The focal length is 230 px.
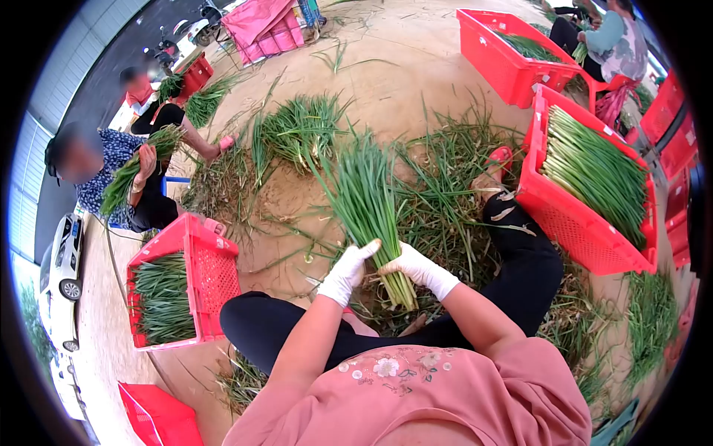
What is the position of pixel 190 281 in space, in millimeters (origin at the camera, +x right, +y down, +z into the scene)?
(-473, 170, 504)

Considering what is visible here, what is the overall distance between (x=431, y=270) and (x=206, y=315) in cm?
61.7

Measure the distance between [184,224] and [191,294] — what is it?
0.247 m

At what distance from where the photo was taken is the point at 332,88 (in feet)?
3.465

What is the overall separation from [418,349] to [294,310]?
1.064ft

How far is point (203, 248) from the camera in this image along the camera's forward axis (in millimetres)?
674

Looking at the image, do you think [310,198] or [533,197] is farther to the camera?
[310,198]

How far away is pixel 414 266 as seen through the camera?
0.433 metres

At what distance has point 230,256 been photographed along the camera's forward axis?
817mm

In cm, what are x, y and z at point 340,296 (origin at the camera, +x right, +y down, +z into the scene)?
(-3.2, 14.1, 41.7)

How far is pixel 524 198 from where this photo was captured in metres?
0.517

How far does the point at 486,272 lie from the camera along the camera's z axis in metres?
0.602

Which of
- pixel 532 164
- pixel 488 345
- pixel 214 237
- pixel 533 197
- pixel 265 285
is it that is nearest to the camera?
pixel 488 345

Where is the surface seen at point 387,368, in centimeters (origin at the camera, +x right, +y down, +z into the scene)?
(4.0, 19.2, 25.3)

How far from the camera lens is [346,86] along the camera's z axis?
104.1 centimetres

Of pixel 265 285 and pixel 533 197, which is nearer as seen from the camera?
pixel 533 197

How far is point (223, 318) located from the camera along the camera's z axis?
41.0 centimetres

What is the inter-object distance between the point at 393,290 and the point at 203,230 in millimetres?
636

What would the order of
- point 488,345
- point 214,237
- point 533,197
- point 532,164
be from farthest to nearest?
point 214,237 > point 533,197 > point 532,164 > point 488,345

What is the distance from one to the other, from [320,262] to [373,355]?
513mm

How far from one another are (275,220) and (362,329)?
534mm

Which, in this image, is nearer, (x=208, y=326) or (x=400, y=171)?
(x=208, y=326)

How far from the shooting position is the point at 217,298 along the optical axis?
64.2 centimetres
